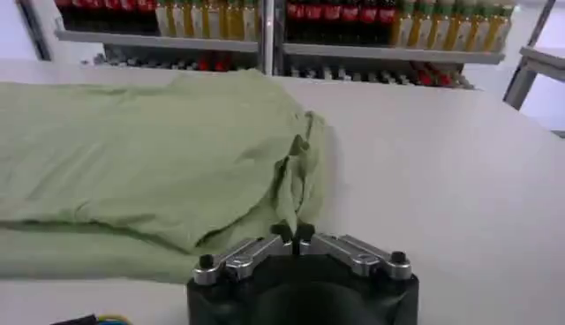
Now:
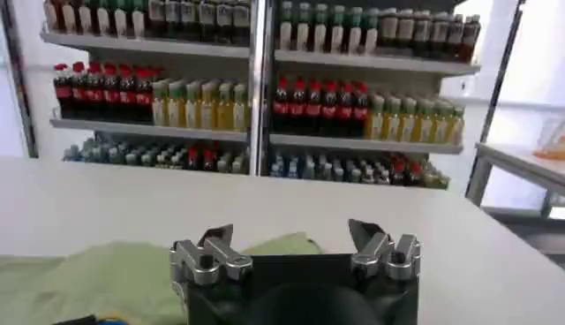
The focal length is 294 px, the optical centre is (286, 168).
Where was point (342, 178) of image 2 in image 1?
hidden
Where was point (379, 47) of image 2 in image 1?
out of view
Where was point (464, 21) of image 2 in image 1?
out of view
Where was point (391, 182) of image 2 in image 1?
hidden
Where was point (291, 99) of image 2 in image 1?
[307, 0]
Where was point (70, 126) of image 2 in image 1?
[75, 39]
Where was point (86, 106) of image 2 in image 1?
[87, 15]
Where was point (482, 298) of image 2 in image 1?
[495, 191]
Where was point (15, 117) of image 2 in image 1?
[24, 34]
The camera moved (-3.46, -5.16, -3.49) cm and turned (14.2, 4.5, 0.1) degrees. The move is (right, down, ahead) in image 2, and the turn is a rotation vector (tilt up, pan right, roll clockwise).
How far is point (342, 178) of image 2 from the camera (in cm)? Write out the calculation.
Same point in image 1: hidden, so can't triangulate
Estimated depth ≈ 146.0 cm
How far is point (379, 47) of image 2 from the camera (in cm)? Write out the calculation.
Same point in image 1: out of view, so can't triangulate
Estimated depth ≈ 129.5 cm
